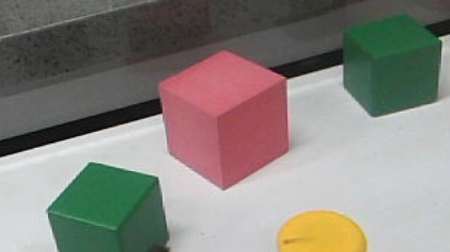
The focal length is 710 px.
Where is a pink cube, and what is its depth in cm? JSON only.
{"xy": [224, 105], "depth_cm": 44.4}
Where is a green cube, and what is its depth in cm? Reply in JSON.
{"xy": [108, 216], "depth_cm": 39.1}
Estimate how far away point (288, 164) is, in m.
0.48
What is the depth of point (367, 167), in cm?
46.5
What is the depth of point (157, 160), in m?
0.51
